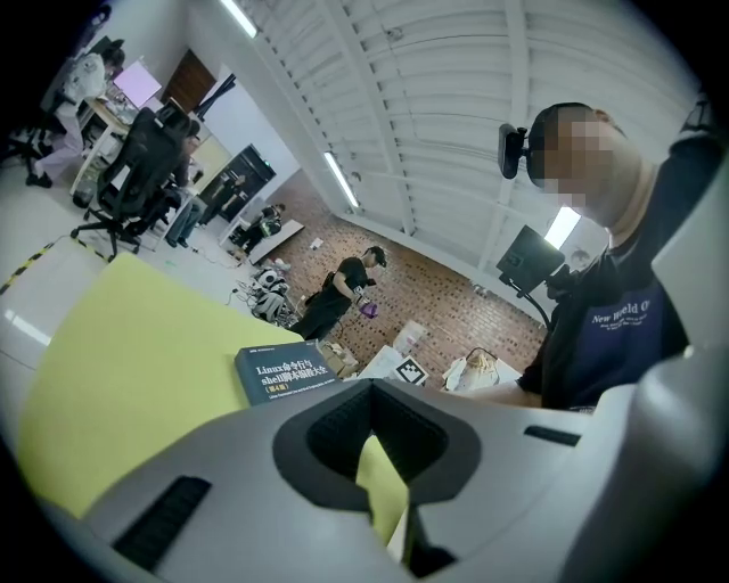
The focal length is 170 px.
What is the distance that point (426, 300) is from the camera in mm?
2659

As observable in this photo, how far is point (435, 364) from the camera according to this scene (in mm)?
2230

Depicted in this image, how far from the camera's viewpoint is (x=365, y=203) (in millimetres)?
3732

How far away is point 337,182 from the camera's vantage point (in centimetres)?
358.6

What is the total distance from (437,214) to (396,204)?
2.832 ft

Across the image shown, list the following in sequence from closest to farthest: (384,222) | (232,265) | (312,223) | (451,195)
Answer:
1. (451,195)
2. (232,265)
3. (384,222)
4. (312,223)

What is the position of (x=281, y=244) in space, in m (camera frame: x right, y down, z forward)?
(-2.526, -1.441, 4.652)

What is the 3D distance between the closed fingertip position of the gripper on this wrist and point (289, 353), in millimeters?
306

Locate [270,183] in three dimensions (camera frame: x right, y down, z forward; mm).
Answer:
(-4433, -4982, 6463)

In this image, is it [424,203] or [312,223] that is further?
[312,223]

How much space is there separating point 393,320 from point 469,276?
4.694 feet

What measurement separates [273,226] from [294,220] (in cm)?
210.8

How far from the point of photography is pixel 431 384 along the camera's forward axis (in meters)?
2.150

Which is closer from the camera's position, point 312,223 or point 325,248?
point 325,248

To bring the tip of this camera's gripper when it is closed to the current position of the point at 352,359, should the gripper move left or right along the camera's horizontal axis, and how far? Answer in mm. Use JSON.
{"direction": "left", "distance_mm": 241}

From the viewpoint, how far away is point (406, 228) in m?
3.127

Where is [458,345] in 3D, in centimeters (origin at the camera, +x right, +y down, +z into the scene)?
(127.3, 74.0, 222.4)

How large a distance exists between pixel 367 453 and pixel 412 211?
10.763 feet

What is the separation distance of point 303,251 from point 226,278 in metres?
2.244

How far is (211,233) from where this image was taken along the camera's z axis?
10.037 ft

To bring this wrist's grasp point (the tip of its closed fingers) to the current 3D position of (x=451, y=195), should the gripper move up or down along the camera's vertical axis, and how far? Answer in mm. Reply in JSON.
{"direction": "up", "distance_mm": 1392}

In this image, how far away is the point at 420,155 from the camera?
179.7 centimetres

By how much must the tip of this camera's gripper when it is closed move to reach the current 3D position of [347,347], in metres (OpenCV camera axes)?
(-0.344, 0.858, 2.680)

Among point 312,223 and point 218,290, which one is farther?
point 312,223

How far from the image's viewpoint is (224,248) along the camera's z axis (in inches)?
121.75

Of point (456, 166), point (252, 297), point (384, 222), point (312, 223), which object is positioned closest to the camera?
point (456, 166)

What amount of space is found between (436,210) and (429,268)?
3.169 ft
